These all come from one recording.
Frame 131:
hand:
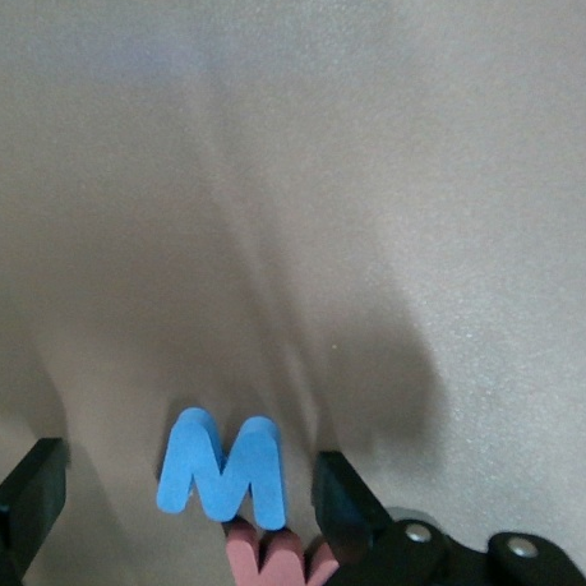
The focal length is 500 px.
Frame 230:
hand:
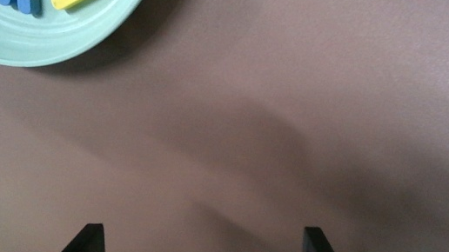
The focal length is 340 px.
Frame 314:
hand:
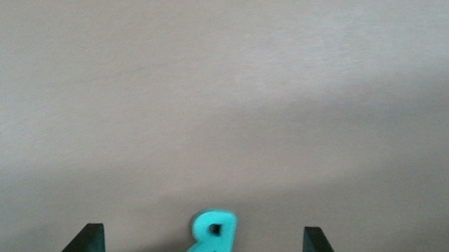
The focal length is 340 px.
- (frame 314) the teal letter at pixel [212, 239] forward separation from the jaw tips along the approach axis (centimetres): 4.0
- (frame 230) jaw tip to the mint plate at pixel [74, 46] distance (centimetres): 12.4
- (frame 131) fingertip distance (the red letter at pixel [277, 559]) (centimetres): 3.8
